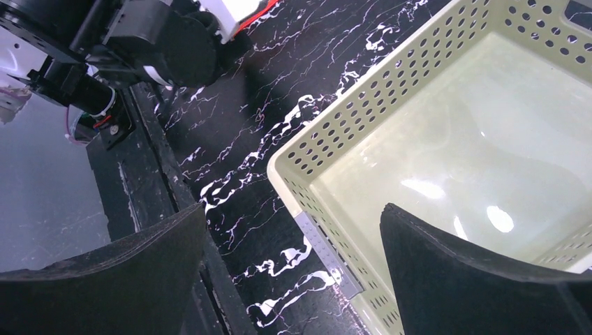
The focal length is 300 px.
Is the spot at (266,85) at a shallower depth than the spot at (402,294)?
no
Is the spot at (121,138) at a shallower depth than the spot at (477,214)?
no
Is the spot at (539,149) at a shallower depth than the spot at (257,222)?
yes
